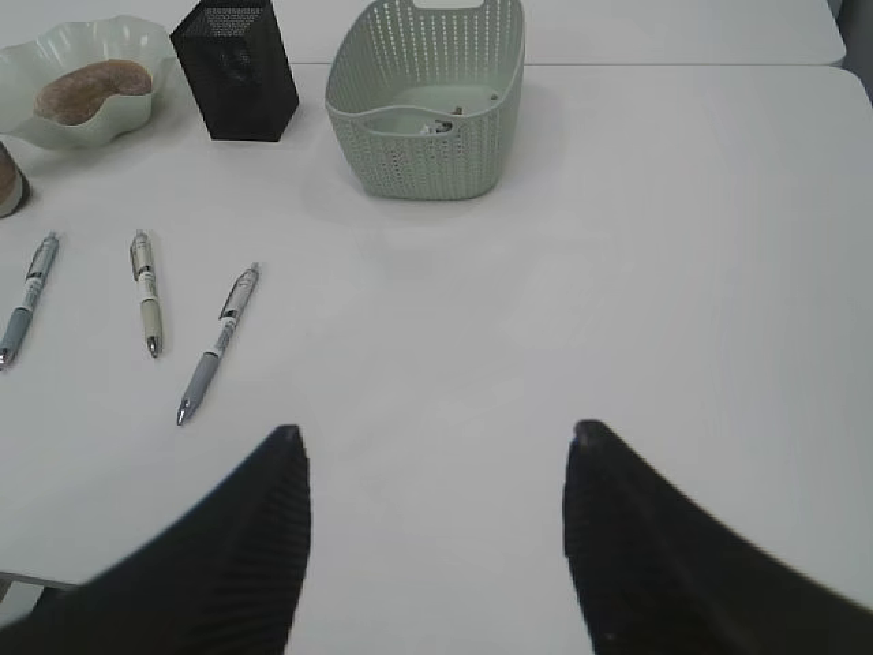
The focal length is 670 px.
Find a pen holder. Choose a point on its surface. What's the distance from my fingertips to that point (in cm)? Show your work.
Where the fingertips would meet: at (432, 442), depth ~ 12.1 cm
Pen holder: at (228, 47), depth ~ 59.1 cm
Forward = object depth - fingertip depth = 59.1 - 12.1 = 47.0 cm
Right of the fingertips ~ -18.4 cm
Down from the fingertips ~ -24.9 cm
Straight-line distance = sqrt(forward**2 + right**2 + down**2) = sqrt(47.0**2 + (-18.4)**2 + (-24.9)**2) = 56.3 cm
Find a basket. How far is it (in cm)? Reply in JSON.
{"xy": [423, 96], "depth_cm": 68.5}
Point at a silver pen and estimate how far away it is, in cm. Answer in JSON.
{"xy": [235, 306], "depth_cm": 50.6}
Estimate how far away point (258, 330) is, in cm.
50.0
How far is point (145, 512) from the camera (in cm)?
41.2
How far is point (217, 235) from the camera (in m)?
0.576
